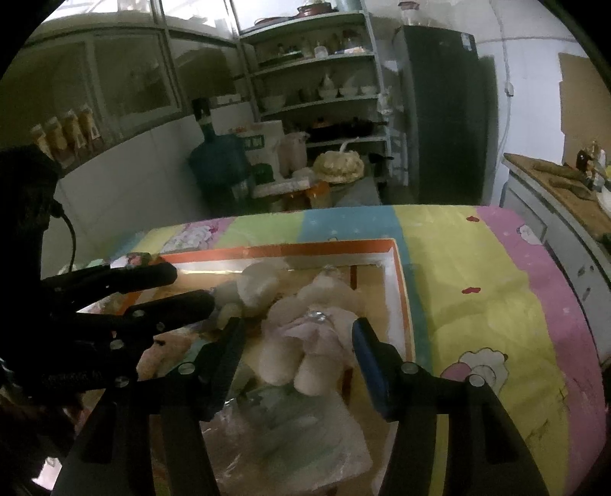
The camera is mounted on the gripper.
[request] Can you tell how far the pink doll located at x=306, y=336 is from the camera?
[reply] Maybe 14 cm.
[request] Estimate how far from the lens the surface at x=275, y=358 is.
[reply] The surface at x=275, y=358 sits about 13 cm away.
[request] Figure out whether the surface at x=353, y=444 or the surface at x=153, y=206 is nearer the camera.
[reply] The surface at x=353, y=444, it seems.
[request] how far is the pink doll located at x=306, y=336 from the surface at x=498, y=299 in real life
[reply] Best guess: 18 cm.
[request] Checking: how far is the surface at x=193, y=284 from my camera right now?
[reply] 27 cm, roughly.
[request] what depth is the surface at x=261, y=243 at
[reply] Looks like 31 cm.
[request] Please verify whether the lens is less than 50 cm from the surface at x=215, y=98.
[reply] No
